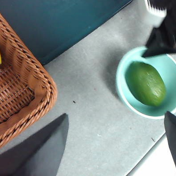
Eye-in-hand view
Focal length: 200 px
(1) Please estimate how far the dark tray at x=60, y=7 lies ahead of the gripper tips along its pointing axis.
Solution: Approximately 31.5 centimeters
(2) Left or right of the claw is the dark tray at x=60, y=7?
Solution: Left
